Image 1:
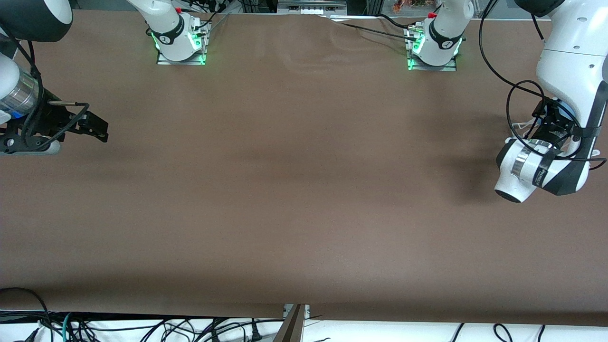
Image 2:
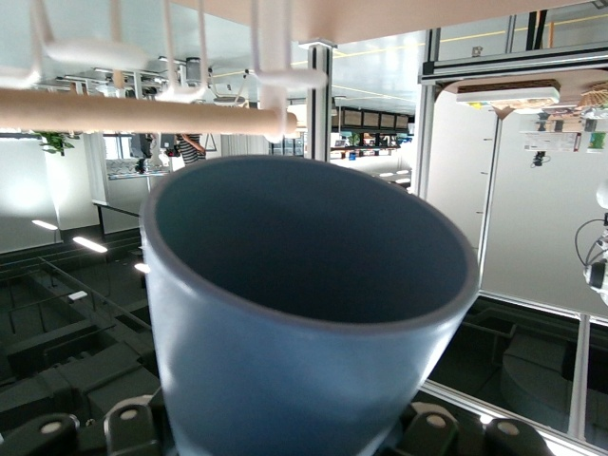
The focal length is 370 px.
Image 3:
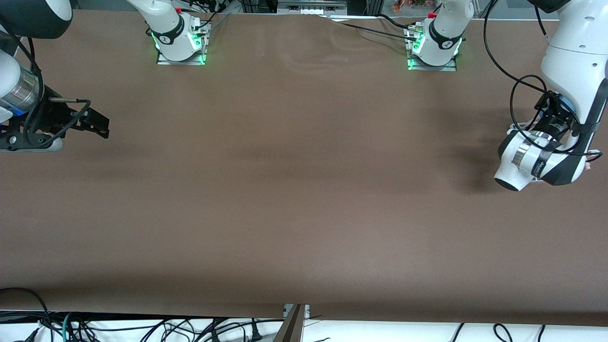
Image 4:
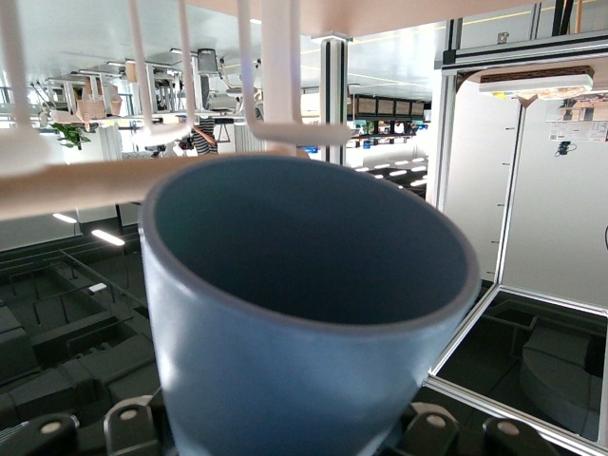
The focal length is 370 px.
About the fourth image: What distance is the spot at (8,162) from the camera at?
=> 97mm
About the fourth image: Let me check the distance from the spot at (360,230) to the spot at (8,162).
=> 103mm
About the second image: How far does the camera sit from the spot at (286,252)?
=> 133mm
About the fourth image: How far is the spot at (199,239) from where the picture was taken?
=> 109mm
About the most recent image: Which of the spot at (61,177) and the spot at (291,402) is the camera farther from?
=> the spot at (61,177)
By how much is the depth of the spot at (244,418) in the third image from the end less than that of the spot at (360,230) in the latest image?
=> 46mm
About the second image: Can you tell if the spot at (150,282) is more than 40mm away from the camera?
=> yes
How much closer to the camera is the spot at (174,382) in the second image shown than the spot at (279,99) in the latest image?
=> 68mm
